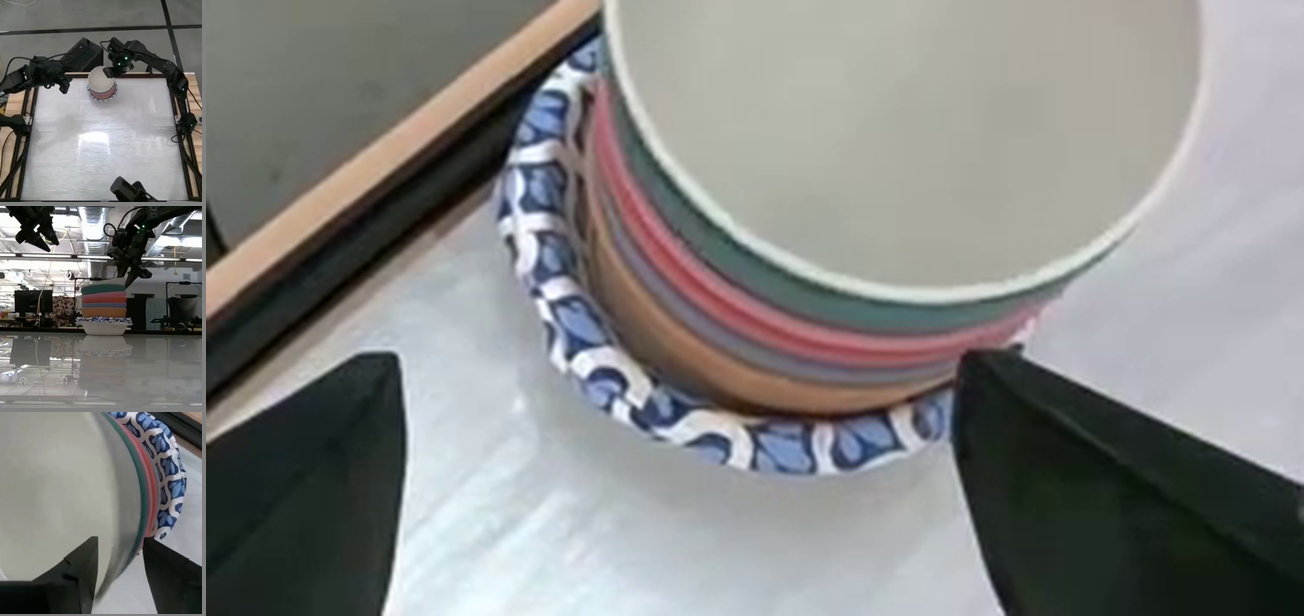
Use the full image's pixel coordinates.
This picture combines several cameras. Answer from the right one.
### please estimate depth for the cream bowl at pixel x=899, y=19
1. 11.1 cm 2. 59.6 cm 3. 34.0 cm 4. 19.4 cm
3

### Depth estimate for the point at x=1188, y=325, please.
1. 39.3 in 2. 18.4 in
2

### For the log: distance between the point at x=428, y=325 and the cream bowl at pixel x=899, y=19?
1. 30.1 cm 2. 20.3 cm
2

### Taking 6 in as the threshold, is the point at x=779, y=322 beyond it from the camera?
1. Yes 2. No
1

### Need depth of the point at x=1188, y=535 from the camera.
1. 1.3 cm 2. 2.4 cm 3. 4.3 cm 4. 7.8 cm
4

